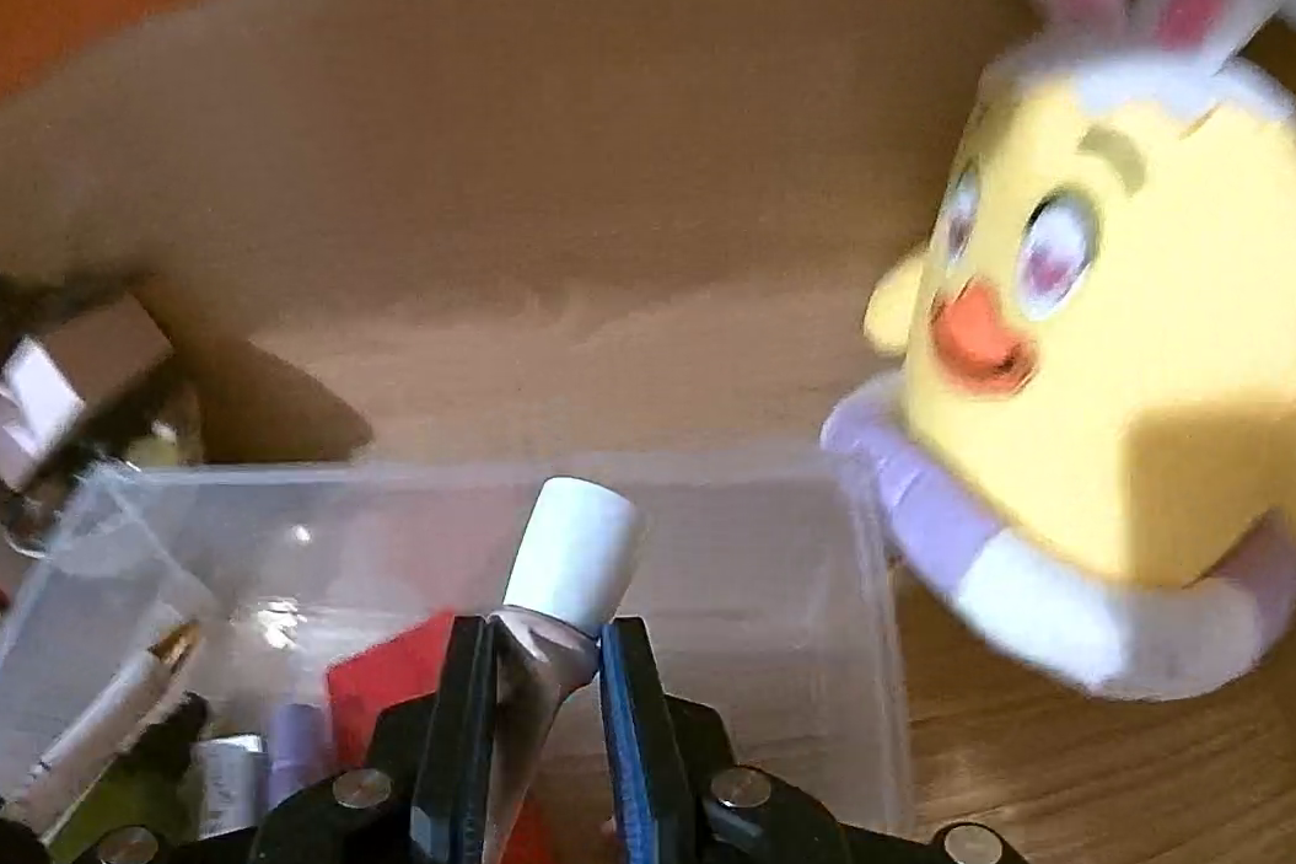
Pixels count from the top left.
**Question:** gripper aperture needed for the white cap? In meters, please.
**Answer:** 0.020 m

